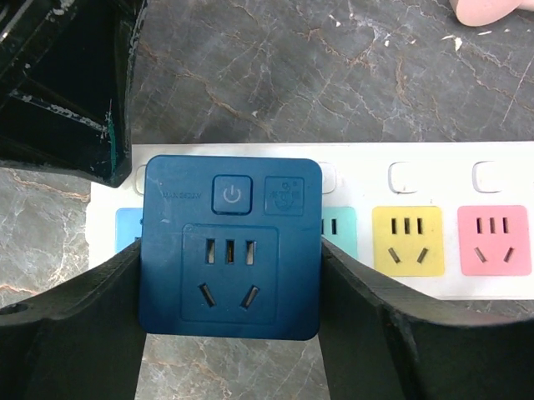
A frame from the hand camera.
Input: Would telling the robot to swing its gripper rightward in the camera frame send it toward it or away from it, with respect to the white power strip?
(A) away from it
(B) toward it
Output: B
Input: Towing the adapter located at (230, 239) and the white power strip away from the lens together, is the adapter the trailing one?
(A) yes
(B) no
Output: A
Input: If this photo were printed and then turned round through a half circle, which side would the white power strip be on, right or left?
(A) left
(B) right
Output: A
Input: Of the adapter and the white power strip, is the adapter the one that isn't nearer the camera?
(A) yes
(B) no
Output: B
